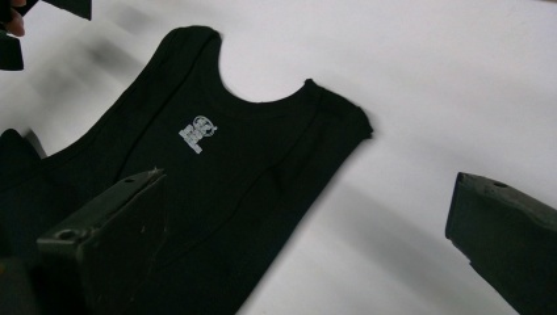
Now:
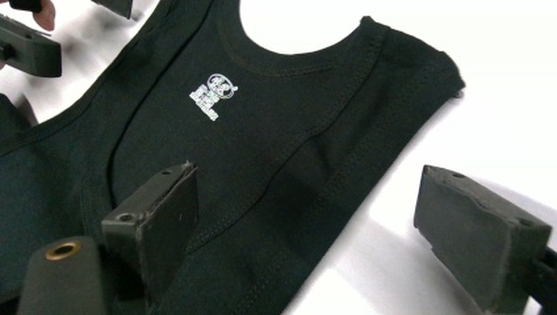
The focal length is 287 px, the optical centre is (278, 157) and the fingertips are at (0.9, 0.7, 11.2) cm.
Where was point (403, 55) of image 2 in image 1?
[334, 108]
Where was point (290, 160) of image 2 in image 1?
[254, 184]
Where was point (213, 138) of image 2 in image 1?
[198, 167]
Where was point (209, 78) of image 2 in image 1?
[194, 119]
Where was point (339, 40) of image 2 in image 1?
[291, 94]
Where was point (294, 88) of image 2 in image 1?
[259, 129]
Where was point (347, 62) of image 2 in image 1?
[296, 111]
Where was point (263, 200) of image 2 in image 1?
[235, 214]
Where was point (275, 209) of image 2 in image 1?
[244, 220]
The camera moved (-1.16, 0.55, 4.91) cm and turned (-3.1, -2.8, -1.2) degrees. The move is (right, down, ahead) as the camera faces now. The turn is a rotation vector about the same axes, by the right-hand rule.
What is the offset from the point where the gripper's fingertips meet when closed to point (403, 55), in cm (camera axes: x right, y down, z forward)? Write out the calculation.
In image 1: (334, 108)
Lens distortion: small
Without the rotation = (334, 108) rotated by (3.1, 2.8, 1.2) degrees = (351, 93)
Parallax in x = 351 − 403 = -52 px
Pixels from centre = 351 − 278 = 73 px
Depth = (focal length × move right − pixels from centre × move ahead) / parallax = (287 × (-1.16) − 73 × 4.91) / (-52) = (-332.92 − 358.43) / (-52) = -691.35 / (-52) = 13.3 cm
Right of the camera = (x − centre x) × depth / focal length = (403 − 278) × 13.3 / 287 = 5.8 cm
Down from the camera = (y − centre y) × depth / focal length = (55 − 157) × 13.3 / 287 = -4.7 cm
From the fingertips = (right, down, depth) − fingertips = (5.8, -4.7, 13.3) − (0.9, 0.7, 11.2) = (4.9, -5.4, 2.1) cm
If I closed now, would that point be between the fingertips? no
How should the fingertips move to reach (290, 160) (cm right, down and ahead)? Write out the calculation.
In image 1: (254, 184)
Lens distortion: small
Without the rotation = (254, 184) rotated by (3.1, 2.8, 1.2) degrees = (268, 168)
Parallax in x = 268 − 290 = -22 px
Pixels from centre = 268 − 278 = -10 px
Depth = (focal length × move right − pixels from centre × move ahead) / parallax = (287 × (-1.16) − (-10) × 4.91) / (-22) = (-332.92 − (-49.1)) / (-22) = -283.82 / (-22) = 12.9 cm
Right of the camera = (x − centre x) × depth / focal length = (290 − 278) × 12.9 / 287 = 0.5 cm
Down from the camera = (y − centre y) × depth / focal length = (160 − 157) × 12.9 / 287 = 0.1 cm
From the fingertips = (right, down, depth) − fingertips = (0.5, 0.1, 12.9) − (0.9, 0.7, 11.2) = (-0.4, -0.6, 1.7) cm
If I closed now, would that point be between the fingertips? no
